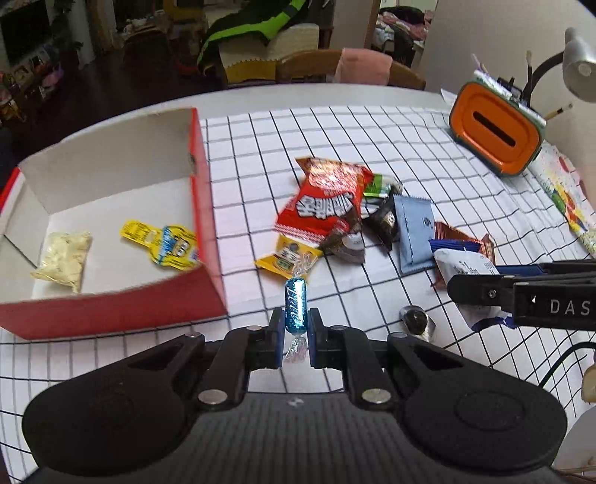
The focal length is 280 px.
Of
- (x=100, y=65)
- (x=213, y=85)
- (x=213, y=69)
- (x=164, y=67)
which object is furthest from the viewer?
(x=100, y=65)

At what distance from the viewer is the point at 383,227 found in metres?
0.31

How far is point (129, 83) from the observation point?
2.02 metres

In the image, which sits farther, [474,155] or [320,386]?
[474,155]

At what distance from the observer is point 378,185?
34.8 cm

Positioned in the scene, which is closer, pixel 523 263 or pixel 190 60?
pixel 523 263

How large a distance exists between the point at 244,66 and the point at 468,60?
1422mm

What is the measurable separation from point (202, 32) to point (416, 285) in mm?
3938

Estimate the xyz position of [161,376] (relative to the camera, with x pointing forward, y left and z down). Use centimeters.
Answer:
(6.4, 3.6, 3.5)

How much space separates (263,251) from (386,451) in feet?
0.89

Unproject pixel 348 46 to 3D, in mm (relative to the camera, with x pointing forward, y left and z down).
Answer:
(1726, -414, -1569)

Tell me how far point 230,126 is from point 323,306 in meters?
0.33

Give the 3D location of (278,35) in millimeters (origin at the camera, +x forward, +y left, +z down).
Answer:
(1420, 110, -1376)

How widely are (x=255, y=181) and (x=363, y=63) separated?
0.57 meters

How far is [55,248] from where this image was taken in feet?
0.77

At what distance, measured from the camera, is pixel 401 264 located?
11.80 inches

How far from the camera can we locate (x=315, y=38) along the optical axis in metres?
1.52

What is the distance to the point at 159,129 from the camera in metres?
0.28

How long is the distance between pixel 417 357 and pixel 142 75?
3.13 m

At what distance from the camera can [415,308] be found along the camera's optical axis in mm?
273

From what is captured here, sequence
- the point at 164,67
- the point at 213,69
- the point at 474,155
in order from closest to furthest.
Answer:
the point at 474,155 < the point at 213,69 < the point at 164,67

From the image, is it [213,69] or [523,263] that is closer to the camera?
[523,263]

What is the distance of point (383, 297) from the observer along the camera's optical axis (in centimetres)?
28.5
